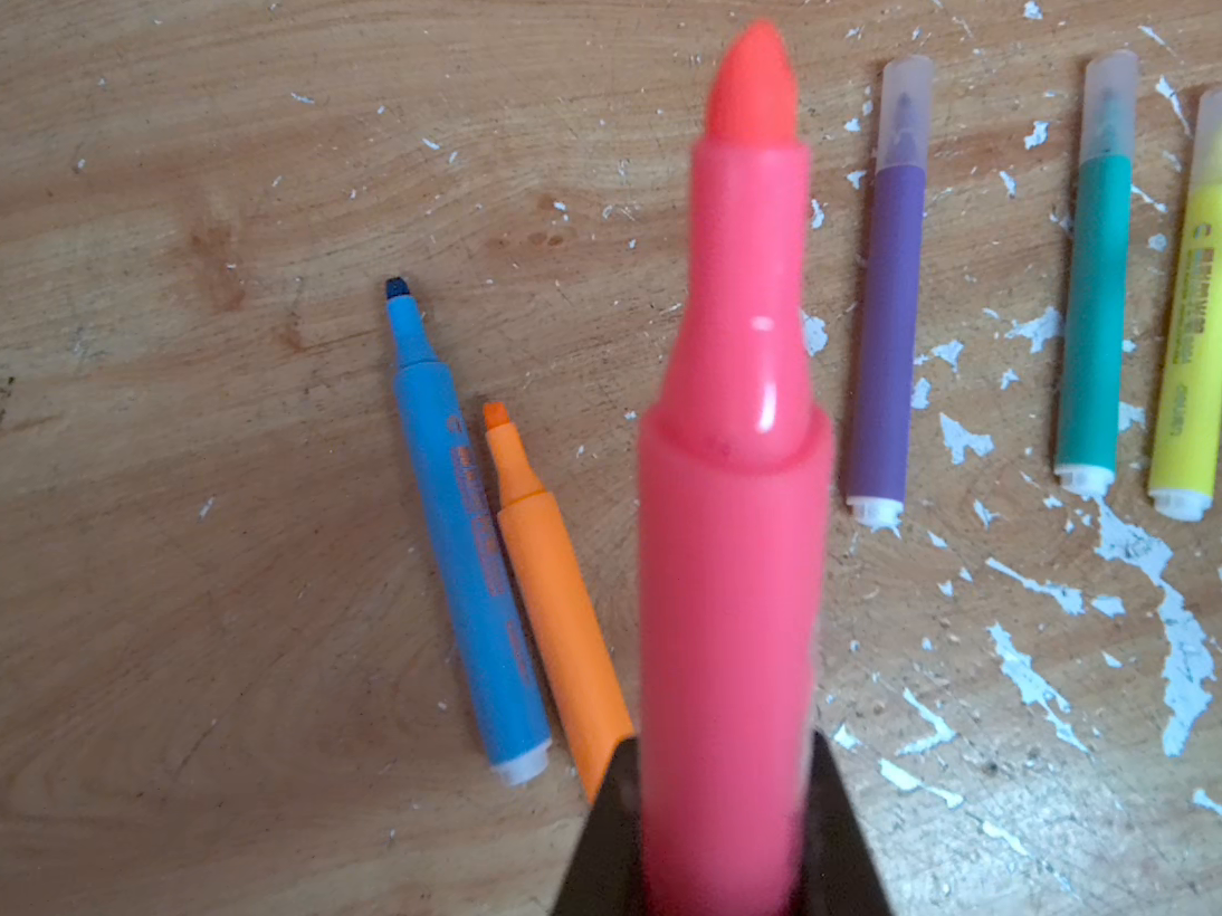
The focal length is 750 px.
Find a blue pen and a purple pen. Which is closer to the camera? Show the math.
Blue pen: pixel (466, 538), depth ≈ 18.7 cm
Purple pen: pixel (885, 330), depth ≈ 21.3 cm
Depths: 18.7 < 21.3
Closer to the camera: blue pen
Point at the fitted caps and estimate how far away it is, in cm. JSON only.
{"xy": [905, 103], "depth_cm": 23.1}
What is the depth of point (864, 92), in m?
0.244
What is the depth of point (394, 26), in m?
0.232
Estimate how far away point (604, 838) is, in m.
0.079
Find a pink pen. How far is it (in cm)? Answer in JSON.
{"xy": [734, 421], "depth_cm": 5.2}
